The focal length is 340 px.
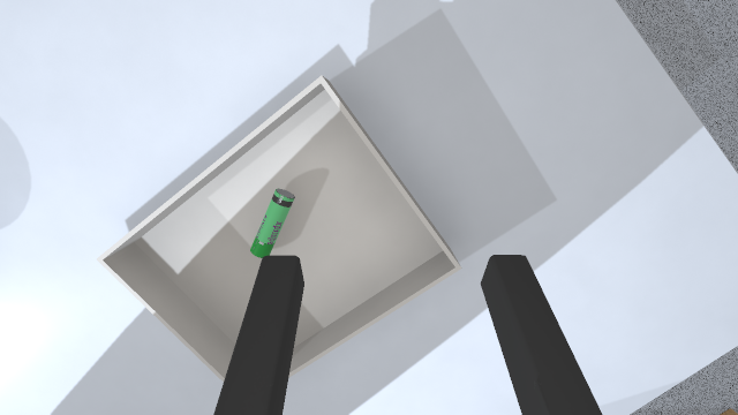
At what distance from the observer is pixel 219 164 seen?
0.669 feet

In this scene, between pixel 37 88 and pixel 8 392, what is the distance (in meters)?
0.270

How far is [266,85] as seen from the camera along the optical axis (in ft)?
0.733

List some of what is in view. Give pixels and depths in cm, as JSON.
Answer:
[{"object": "tray", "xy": [323, 226], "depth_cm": 24.7}, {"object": "battery", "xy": [272, 223], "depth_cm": 23.2}]

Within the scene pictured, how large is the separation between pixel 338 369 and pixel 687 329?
28.7 cm

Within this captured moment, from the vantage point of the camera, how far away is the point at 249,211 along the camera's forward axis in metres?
0.244

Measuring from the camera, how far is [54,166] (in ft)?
0.787

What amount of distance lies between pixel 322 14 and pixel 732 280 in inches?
14.21

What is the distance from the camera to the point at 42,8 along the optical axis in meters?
0.212

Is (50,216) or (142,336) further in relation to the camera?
(142,336)

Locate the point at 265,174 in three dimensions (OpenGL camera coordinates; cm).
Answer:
(-7.3, 2.3, -23.7)

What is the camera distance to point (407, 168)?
0.780ft

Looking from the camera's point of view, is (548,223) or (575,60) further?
(548,223)

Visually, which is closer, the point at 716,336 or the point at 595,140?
the point at 595,140

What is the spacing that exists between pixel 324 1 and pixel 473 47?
98mm

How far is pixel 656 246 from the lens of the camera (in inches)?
9.92

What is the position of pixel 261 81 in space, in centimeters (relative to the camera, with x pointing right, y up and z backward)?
(-7.2, 8.4, -22.3)

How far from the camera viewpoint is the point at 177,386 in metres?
0.292
